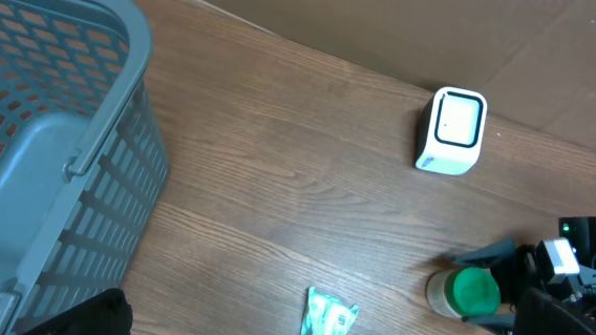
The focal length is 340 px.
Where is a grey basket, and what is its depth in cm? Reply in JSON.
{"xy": [35, 95], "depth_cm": 48.7}
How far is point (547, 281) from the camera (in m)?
0.391
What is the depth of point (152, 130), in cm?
39.6
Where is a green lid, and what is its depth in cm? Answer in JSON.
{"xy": [471, 288], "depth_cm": 45.3}
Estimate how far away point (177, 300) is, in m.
0.490
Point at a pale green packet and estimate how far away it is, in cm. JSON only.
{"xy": [328, 319], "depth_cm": 47.6}
